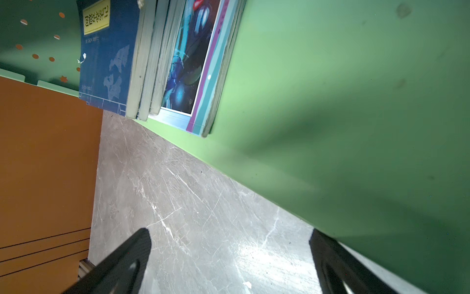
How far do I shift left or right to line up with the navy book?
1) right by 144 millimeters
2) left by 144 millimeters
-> 2
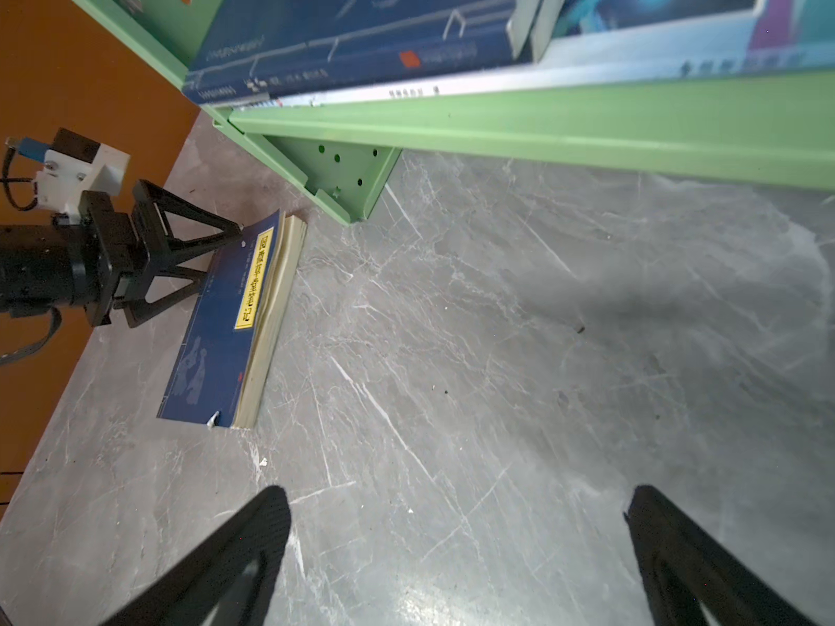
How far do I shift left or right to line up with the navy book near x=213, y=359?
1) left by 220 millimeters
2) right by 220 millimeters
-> 1
